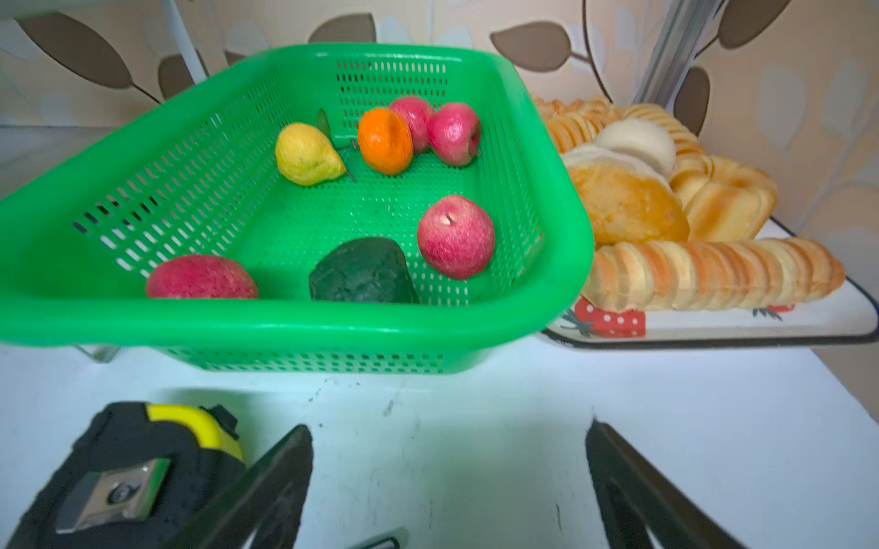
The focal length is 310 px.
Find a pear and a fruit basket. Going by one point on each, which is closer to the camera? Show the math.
Pear: at (307, 152), depth ~ 29.1 cm
Fruit basket: at (284, 328), depth ~ 10.0 cm
Comparison: 10.0 < 29.1
Closer to the camera: fruit basket
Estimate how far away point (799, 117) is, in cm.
28.1
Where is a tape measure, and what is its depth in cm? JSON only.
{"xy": [133, 456], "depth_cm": 12.9}
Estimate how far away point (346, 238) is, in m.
0.27
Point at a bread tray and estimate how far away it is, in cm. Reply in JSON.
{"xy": [713, 328], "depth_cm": 21.3}
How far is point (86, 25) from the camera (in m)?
0.38
